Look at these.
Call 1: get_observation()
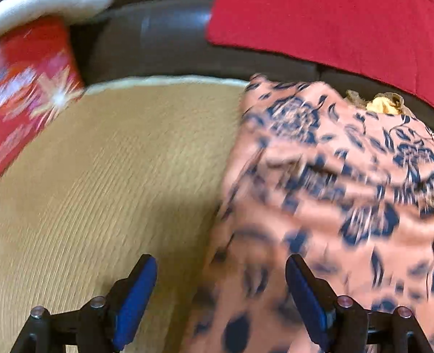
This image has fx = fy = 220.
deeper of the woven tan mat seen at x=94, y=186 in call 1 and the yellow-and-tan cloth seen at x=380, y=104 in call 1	The yellow-and-tan cloth.
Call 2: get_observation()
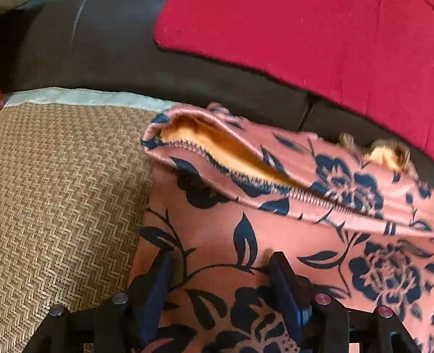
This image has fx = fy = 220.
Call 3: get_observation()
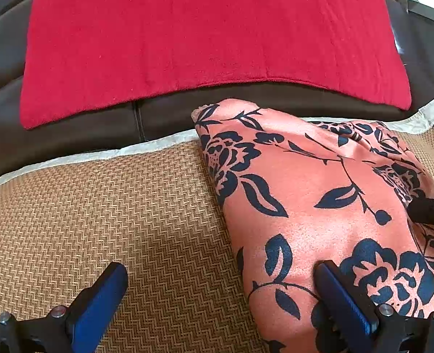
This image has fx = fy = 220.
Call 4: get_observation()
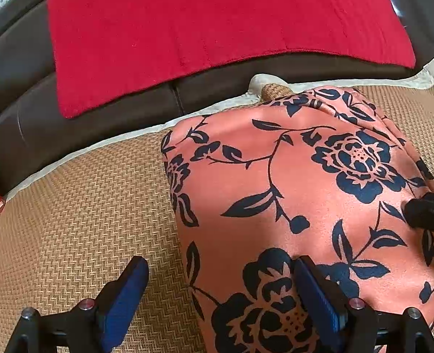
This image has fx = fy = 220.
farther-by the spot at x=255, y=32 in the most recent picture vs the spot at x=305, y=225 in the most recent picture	226 millimetres.
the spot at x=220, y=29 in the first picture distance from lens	349 millimetres.
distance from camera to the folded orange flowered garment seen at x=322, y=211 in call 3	120 millimetres.
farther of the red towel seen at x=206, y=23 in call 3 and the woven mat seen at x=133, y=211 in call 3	The red towel.
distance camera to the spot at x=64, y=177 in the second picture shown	154 millimetres.
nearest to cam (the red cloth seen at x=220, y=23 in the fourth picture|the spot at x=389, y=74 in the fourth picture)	The red cloth seen at x=220, y=23 in the fourth picture.
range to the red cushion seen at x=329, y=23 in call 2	234 millimetres.
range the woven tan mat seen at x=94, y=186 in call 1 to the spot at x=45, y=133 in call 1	200 millimetres.
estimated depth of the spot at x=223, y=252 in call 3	173 millimetres.
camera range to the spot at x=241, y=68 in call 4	384 millimetres.
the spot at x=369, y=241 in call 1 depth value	157 millimetres.
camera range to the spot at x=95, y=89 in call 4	359 millimetres.
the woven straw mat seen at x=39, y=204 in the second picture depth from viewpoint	135 millimetres.
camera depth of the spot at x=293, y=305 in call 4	101 millimetres.
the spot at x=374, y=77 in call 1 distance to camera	335 millimetres.
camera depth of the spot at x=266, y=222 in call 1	167 millimetres.
